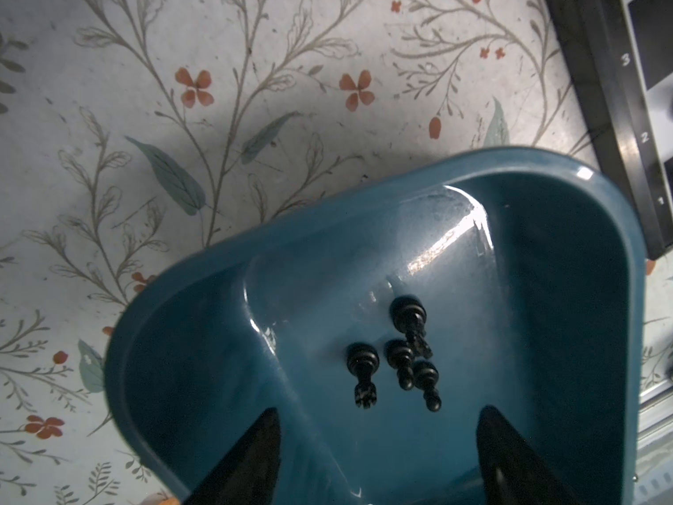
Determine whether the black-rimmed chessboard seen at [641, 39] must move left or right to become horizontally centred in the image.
left
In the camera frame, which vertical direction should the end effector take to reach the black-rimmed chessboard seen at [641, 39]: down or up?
up
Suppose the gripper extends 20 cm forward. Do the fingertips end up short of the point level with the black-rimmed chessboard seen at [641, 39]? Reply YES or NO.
NO
